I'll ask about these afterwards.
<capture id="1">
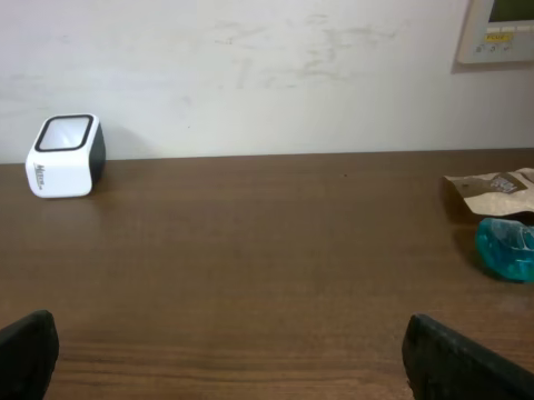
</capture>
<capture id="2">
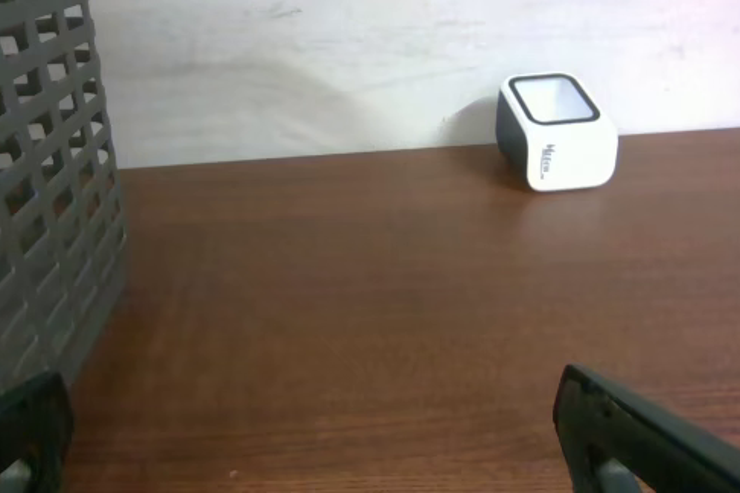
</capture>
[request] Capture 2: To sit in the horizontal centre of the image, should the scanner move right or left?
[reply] left
